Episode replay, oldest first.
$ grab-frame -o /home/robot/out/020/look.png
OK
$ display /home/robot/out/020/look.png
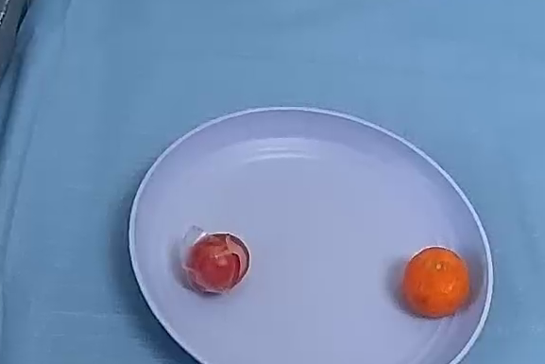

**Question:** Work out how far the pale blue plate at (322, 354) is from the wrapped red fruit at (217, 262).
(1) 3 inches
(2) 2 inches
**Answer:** (1) 3 inches

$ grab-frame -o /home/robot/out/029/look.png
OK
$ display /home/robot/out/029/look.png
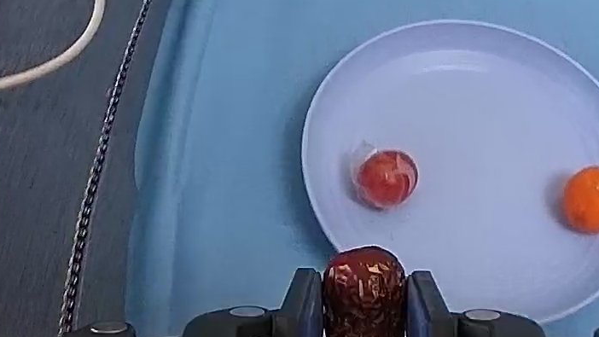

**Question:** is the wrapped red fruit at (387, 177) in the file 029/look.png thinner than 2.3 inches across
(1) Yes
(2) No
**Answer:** (1) Yes

